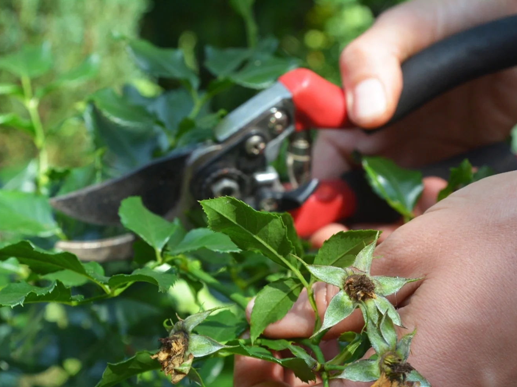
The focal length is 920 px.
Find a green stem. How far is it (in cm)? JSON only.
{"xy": [38, 134], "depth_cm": 38.3}
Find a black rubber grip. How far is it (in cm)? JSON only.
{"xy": [439, 169], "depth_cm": 45.1}
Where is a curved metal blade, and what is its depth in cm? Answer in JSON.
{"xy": [124, 187], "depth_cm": 36.0}
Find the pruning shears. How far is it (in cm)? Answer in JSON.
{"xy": [291, 134], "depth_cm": 39.3}
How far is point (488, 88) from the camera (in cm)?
47.5
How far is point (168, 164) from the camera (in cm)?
36.8
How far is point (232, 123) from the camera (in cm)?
37.5
